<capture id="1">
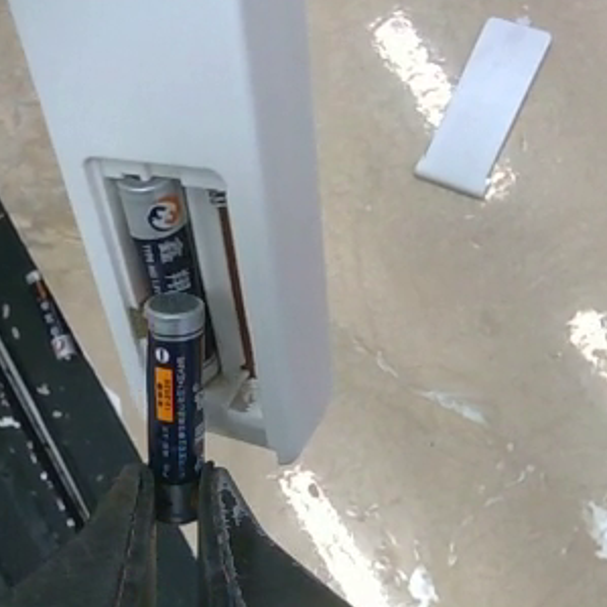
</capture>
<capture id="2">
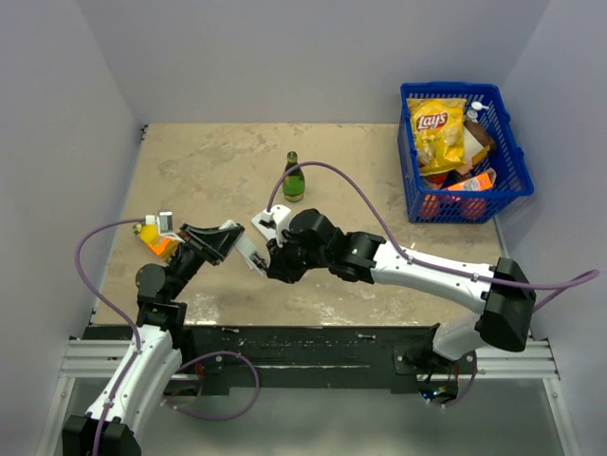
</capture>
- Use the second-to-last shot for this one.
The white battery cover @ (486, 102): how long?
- 6.4 centimetres.
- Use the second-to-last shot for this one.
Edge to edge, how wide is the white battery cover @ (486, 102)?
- 2.5 centimetres.
